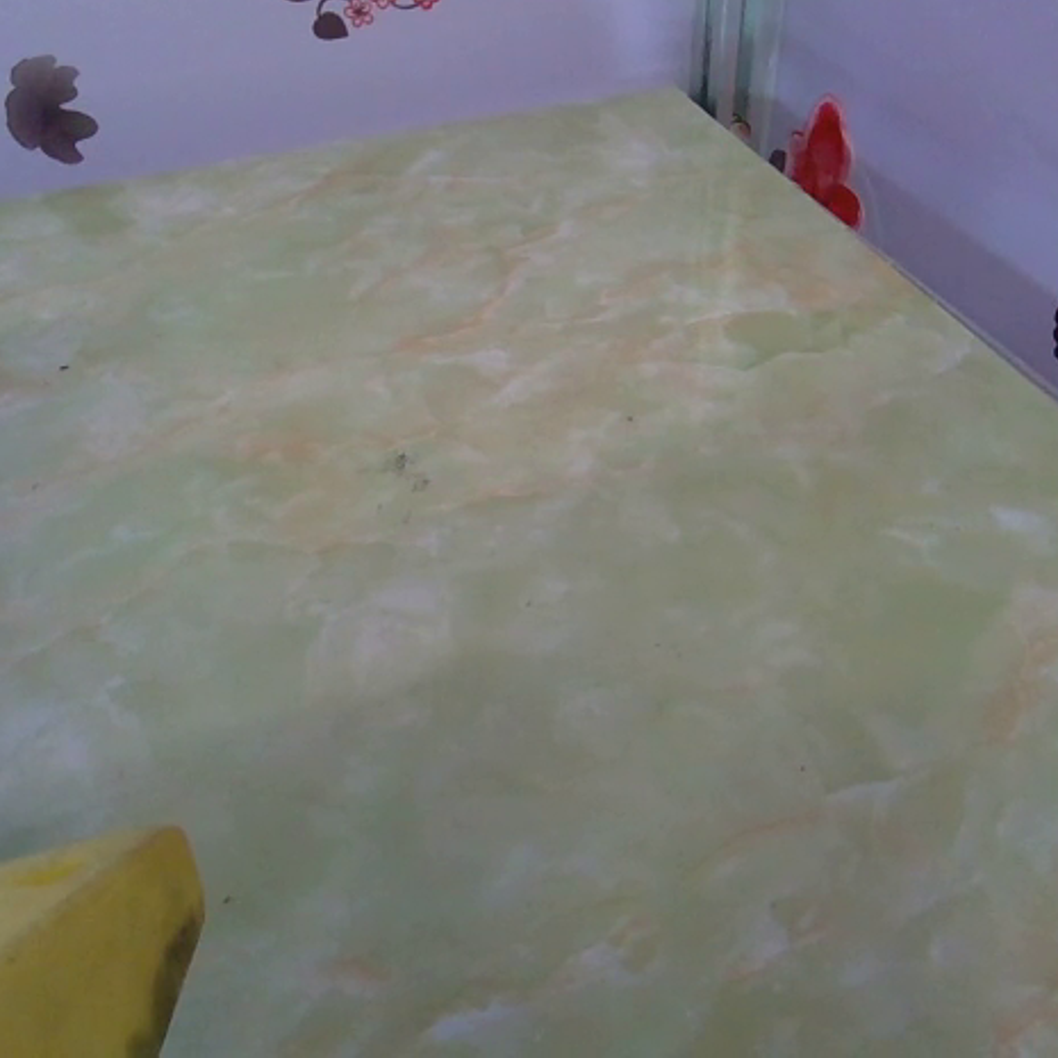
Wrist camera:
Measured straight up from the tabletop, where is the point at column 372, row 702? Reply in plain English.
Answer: Measured up from the tabletop, the point at column 372, row 702 is at 0.0 cm.
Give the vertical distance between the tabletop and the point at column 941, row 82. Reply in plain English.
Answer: Measured up from the tabletop, the point at column 941, row 82 is at 3.2 cm.
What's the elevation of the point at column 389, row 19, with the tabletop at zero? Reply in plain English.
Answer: Measured up from the tabletop, the point at column 389, row 19 is at 3.7 cm.
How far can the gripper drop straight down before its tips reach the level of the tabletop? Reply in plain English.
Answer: The tool tip's height over the tabletop is 7.5 cm.
